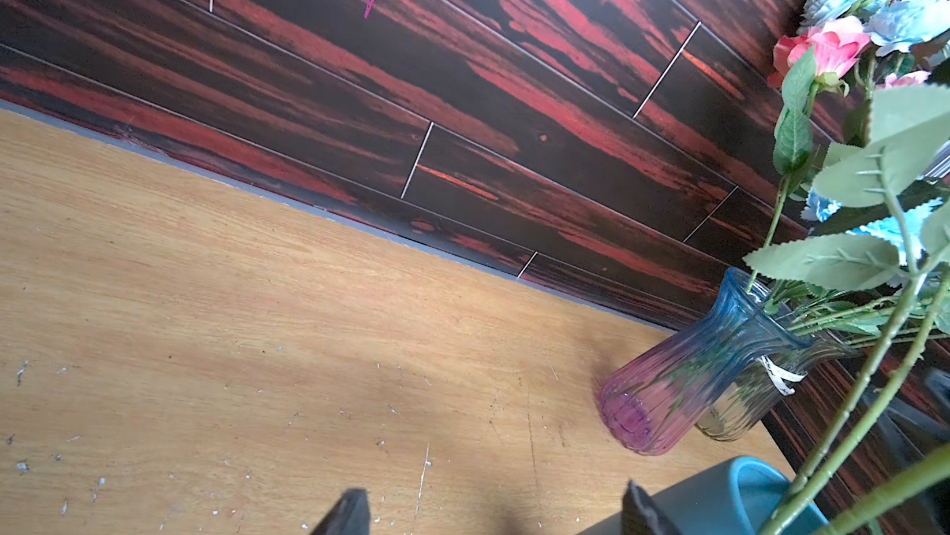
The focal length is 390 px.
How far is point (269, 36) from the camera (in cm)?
37.6
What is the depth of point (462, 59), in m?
0.411
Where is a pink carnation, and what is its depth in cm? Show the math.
Position in the image: (840, 41)
Endpoints: (808, 29), (824, 73)
Size in the image = sqrt((824 - 808)^2 + (73 - 29)^2) = 47 px
Actual size: about 4.7 cm
Distance from the camera = focal length * actual size / size in the image = 390 * 4.7 / 47 = 39.0 cm
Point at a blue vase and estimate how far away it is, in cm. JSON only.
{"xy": [732, 496], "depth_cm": 16.8}
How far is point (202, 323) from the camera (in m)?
0.320
